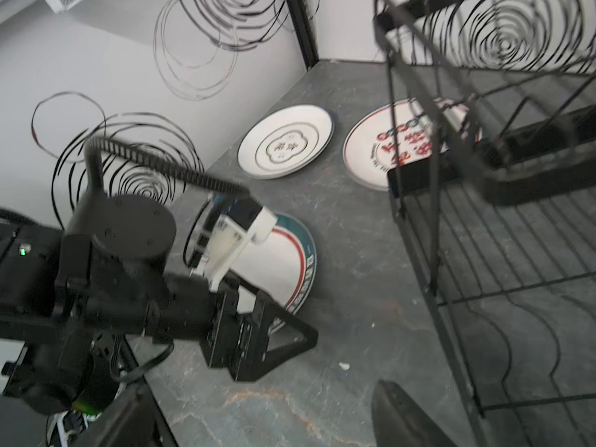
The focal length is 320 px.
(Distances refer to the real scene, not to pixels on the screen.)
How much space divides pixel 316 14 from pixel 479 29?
371 mm

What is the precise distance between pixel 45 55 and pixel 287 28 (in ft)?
1.756

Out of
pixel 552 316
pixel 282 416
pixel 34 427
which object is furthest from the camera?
pixel 34 427

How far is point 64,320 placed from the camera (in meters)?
0.227

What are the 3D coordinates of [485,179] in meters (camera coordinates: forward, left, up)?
(0.146, -0.079, 0.018)

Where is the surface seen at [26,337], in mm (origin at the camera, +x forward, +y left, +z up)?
(220, 208, -81)

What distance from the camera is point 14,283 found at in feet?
0.677

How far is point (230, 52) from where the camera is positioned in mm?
701

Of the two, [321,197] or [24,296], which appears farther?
[321,197]

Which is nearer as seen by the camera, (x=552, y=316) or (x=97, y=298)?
(x=97, y=298)

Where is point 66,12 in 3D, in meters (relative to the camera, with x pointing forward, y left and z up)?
(0.471, 0.380, 0.324)

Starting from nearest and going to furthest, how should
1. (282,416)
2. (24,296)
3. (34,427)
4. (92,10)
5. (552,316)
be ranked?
(24,296), (552,316), (282,416), (34,427), (92,10)

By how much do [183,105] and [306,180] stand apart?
33.3cm

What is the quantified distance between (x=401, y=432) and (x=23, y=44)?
66.3cm

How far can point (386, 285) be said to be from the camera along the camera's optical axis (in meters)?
0.399

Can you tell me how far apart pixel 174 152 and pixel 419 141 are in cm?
49.9

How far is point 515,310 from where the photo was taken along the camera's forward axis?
0.331 metres

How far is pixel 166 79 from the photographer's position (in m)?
0.623

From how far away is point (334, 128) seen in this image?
1.937 feet

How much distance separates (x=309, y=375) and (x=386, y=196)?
0.257 meters

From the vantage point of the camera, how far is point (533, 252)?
1.195 ft

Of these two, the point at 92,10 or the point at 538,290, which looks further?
the point at 92,10

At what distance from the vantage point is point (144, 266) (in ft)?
0.681
